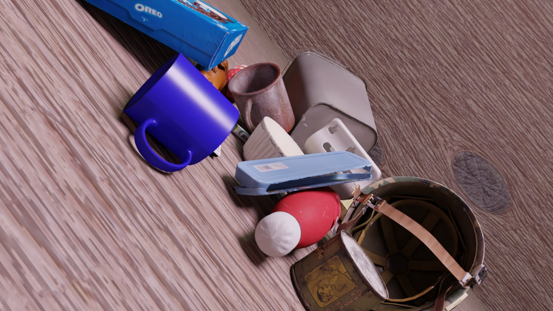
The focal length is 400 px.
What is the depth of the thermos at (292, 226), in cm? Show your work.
Edges: (254, 235), (341, 202)
Actual span across the view ≈ 11.8 cm
Span in pixels = sqrt((341 - 254)^2 + (235 - 202)^2) = 93 px
Distance from the camera = focal length * actual span / span in pixels = 400 * 11.8 / 93 = 50.8 cm
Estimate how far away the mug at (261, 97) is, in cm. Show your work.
Edges: (266, 62), (287, 132)
Actual span across the view ≈ 12.3 cm
Span in pixels = sqrt((287 - 266)^2 + (132 - 62)^2) = 73 px
Distance from the camera = focal length * actual span / span in pixels = 400 * 12.3 / 73 = 67.4 cm
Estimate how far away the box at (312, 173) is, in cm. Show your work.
Edges: (236, 179), (371, 164)
Actual span across the view ≈ 18.0 cm
Span in pixels = sqrt((371 - 236)^2 + (179 - 164)^2) = 136 px
Distance from the camera = focal length * actual span / span in pixels = 400 * 18.0 / 136 = 52.9 cm
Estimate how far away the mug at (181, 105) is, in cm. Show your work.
Edges: (141, 156), (213, 85)
Actual span across the view ≈ 10.1 cm
Span in pixels = sqrt((213 - 141)^2 + (156 - 85)^2) = 101 px
Distance from the camera = focal length * actual span / span in pixels = 400 * 10.1 / 101 = 40.0 cm
